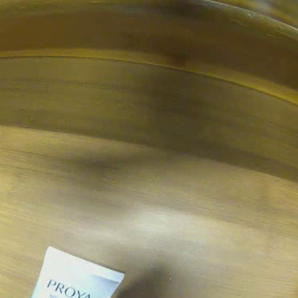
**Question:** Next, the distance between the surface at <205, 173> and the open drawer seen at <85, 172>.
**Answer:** 85 mm

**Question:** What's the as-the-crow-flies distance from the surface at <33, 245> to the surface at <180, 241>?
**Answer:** 95 mm

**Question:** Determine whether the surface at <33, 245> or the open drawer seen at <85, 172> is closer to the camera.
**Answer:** the surface at <33, 245>

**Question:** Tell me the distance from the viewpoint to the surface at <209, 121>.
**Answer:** 208 mm

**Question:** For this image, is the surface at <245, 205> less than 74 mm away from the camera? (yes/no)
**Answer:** no

